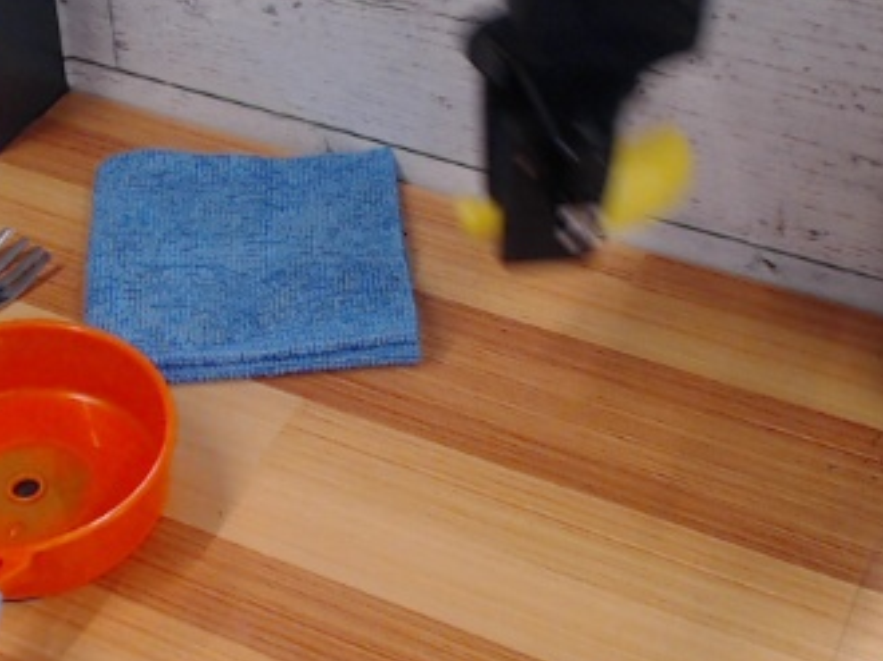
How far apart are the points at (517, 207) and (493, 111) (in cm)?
4.2
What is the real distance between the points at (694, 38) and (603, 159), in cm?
3.7
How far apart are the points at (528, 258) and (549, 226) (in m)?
0.01
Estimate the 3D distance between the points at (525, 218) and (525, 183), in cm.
2.1
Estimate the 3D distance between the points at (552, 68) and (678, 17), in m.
0.03
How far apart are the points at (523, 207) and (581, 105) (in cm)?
4.1
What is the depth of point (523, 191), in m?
0.42
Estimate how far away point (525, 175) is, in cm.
41.9
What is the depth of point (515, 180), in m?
0.42
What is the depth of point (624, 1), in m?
0.40
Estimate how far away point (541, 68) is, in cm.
40.5
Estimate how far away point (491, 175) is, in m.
0.47
